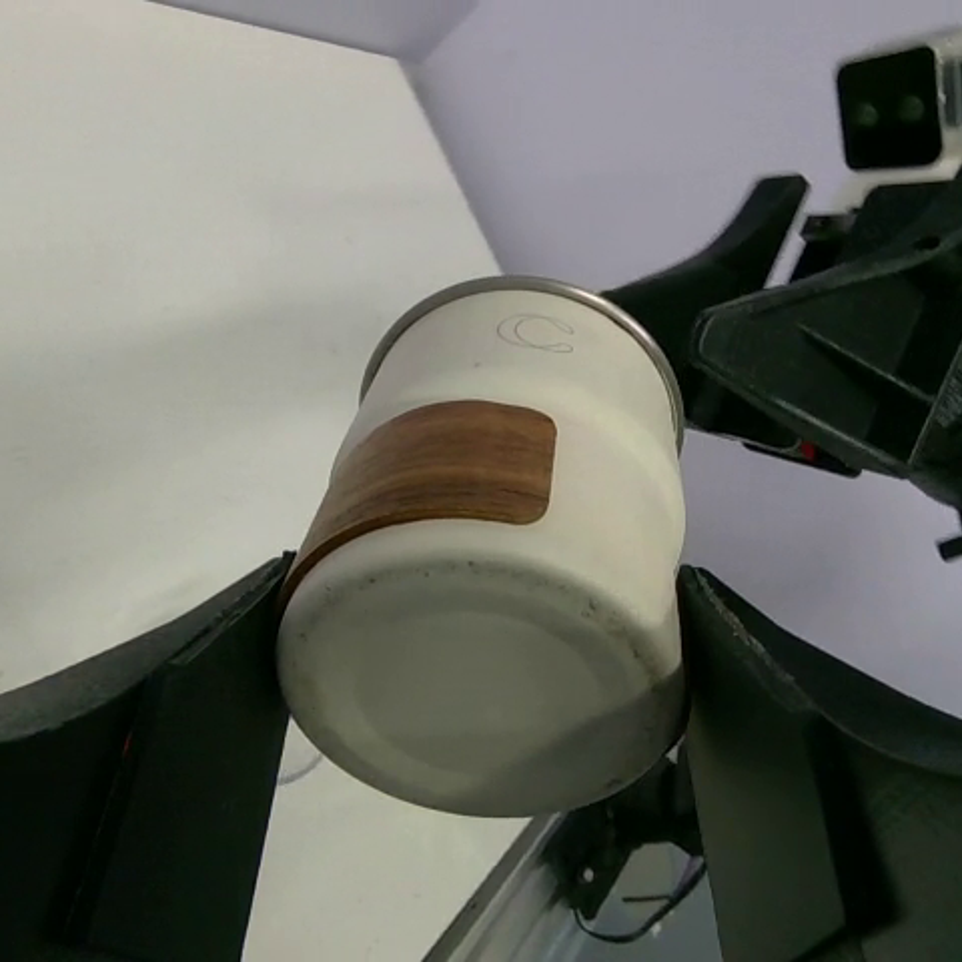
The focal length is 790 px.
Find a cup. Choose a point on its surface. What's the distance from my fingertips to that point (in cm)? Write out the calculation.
Where the fingertips would meet: pixel (490, 579), depth ≈ 14.9 cm
Cup: pixel (477, 656), depth ≈ 11.0 cm
Forward = object depth - fingertip depth = 11.0 - 14.9 = -3.9 cm
Right of the fingertips ≈ 0.0 cm
Down from the fingertips ≈ 0.6 cm
Total distance = √(forward² + right² + down²) = √((-3.9)² + 0.0² + 0.6²) = 3.9 cm
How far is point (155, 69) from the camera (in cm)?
57.3
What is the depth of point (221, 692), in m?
0.104
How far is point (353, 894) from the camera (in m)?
0.478
